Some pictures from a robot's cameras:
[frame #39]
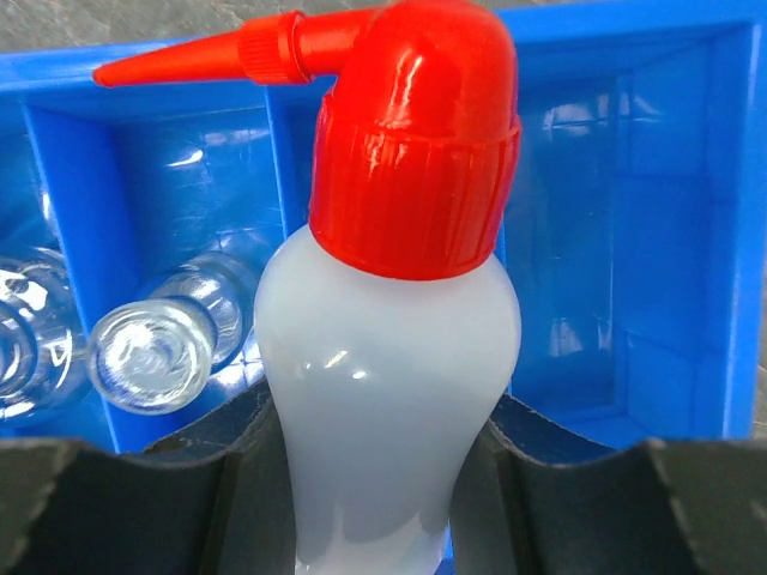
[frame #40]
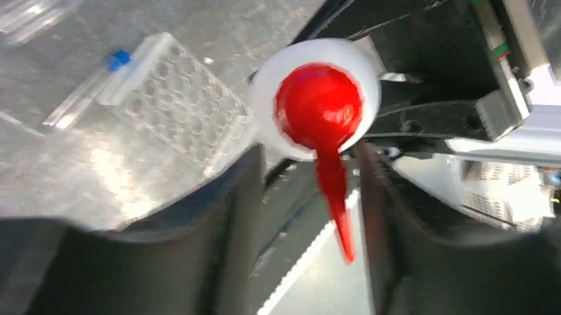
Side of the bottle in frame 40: left.
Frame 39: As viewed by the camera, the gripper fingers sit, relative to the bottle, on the right.
